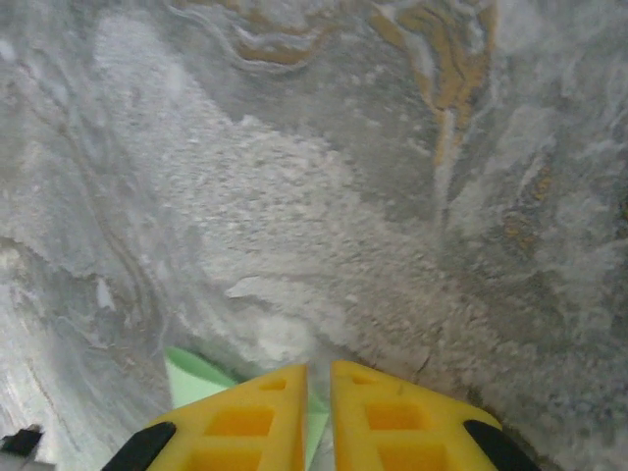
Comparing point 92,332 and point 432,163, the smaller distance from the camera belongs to point 432,163.
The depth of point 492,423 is 6.4 cm.
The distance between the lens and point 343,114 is 8.9 cm.
